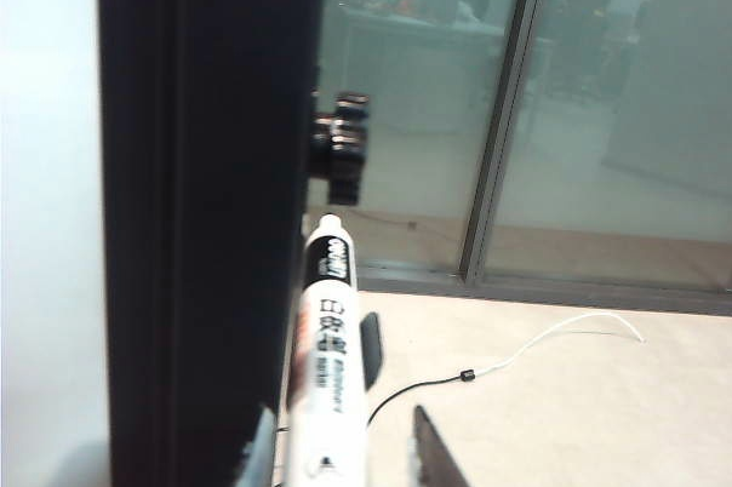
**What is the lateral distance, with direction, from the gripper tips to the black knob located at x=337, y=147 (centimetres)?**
Just about 0.2 centimetres to the left.

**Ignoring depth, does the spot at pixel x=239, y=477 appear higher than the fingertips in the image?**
No.

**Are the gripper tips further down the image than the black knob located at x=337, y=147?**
Yes.

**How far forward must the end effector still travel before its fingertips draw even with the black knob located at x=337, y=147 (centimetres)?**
The black knob located at x=337, y=147: 2.8 centimetres.

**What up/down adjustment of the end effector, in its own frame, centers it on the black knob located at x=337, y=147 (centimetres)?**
Moving 3.8 centimetres up aligns it.

